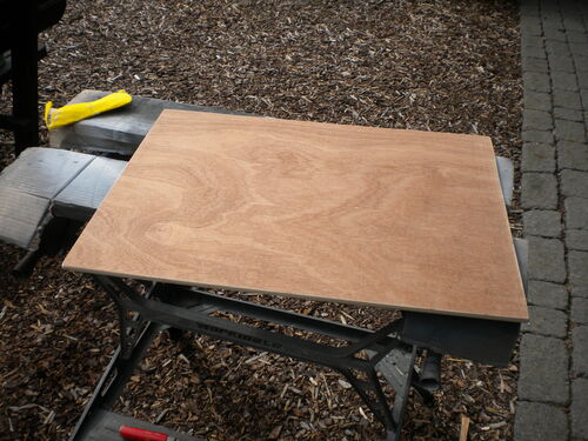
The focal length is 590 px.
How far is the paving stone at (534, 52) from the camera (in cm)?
363.8
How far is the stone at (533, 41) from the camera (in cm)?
377.2
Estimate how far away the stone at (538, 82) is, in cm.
332.7
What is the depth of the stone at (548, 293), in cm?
206.3
